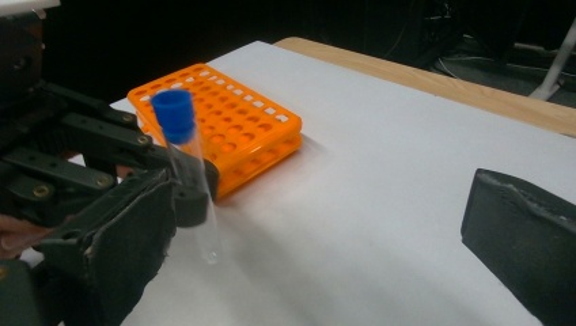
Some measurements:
Quick one: depth of the spot at 423,237? around 9.6 inches
Estimate how far from the lens the spot at 500,87 is. around 58.3 inches
What depth does the camera see the spot at 482,116 at? around 13.9 inches
